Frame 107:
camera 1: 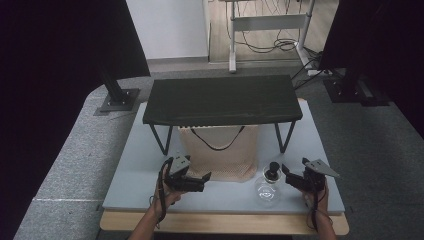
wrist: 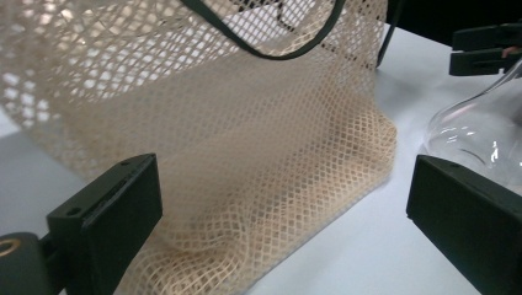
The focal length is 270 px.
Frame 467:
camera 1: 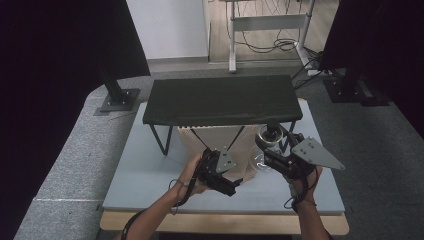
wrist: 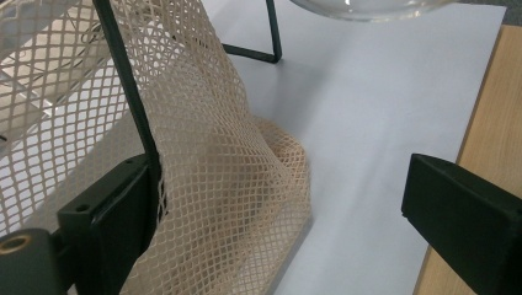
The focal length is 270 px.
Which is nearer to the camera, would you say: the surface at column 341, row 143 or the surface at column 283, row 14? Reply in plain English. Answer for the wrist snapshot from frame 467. Between the surface at column 341, row 143 and the surface at column 283, row 14, the one more in the foreground is the surface at column 341, row 143.
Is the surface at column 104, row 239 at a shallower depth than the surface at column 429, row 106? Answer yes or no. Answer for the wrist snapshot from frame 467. Yes
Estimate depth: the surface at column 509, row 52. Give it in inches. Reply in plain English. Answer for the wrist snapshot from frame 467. Along the camera's viewing axis, the surface at column 509, row 52 is 10.9 inches out.
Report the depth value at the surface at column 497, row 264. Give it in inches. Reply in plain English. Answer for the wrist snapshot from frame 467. The estimated depth of the surface at column 497, row 264 from the camera is 2.4 inches.
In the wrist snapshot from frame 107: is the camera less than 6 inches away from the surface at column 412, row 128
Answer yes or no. No
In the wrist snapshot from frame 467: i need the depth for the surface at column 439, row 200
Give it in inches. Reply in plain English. The surface at column 439, row 200 sits 3.1 inches from the camera.
